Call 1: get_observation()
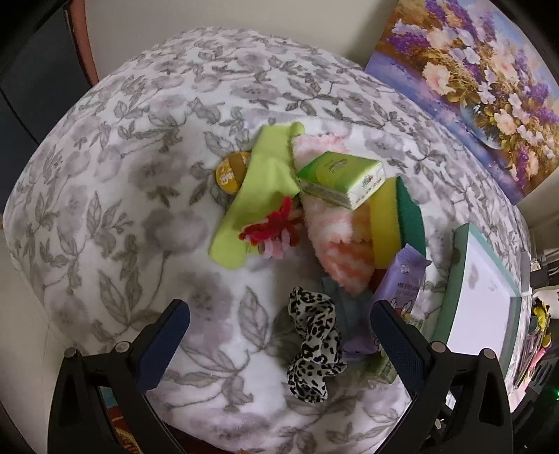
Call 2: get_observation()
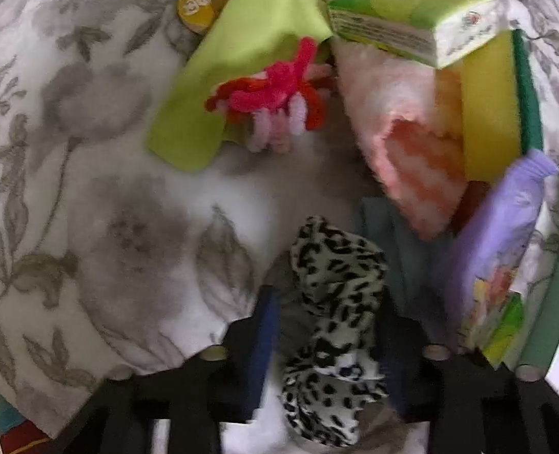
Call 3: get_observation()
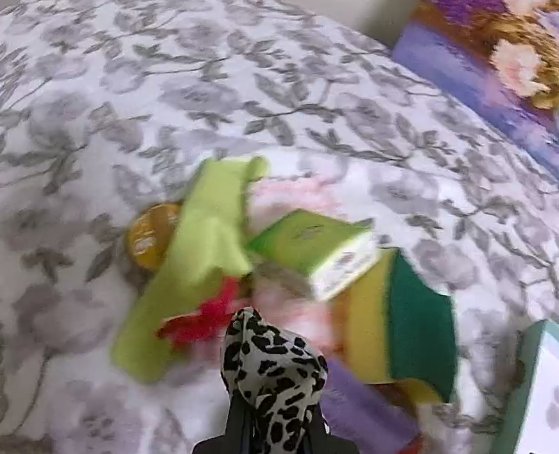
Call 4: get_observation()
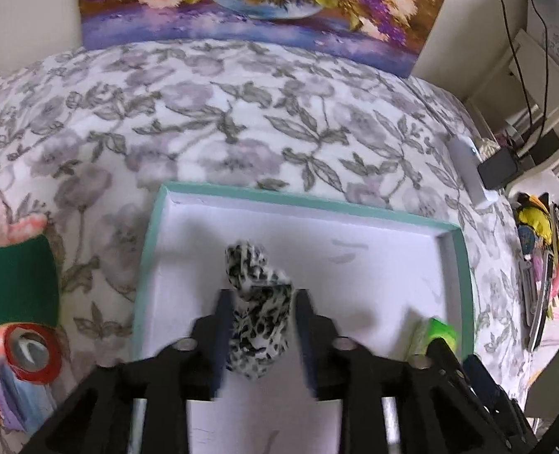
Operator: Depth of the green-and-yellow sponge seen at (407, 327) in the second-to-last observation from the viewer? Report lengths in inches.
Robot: 7.6
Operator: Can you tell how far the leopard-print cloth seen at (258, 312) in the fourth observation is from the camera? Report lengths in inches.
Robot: 5.0
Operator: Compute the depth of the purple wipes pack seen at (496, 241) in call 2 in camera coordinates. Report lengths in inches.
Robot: 3.4
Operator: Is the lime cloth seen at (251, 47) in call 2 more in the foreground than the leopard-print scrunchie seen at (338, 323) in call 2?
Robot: No.
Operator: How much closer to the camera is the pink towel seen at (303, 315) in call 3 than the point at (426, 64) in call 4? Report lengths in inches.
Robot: 7.9
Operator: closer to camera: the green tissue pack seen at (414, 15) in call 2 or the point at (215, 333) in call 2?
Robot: green tissue pack seen at (414, 15) in call 2
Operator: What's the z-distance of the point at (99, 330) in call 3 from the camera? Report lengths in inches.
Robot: 8.5
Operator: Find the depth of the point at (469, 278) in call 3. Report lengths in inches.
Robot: 12.4
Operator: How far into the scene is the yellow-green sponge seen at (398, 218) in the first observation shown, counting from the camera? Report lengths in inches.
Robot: 5.6
